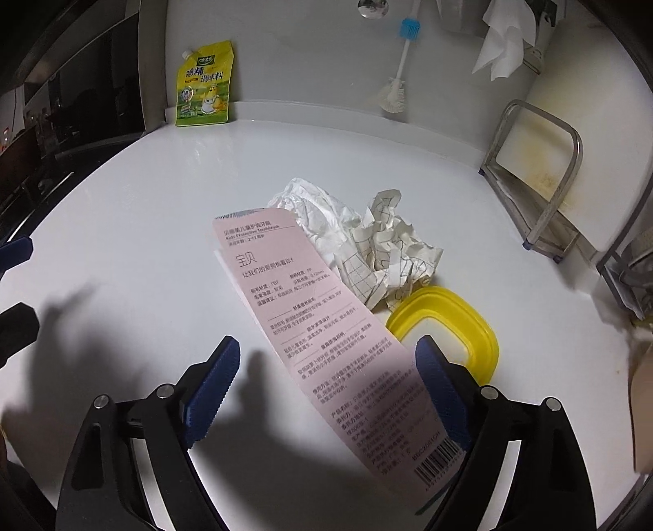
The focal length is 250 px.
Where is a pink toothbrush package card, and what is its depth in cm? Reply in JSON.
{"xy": [310, 322], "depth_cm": 12.4}
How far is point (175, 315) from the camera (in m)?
0.137
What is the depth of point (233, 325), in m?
0.139
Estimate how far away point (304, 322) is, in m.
0.124
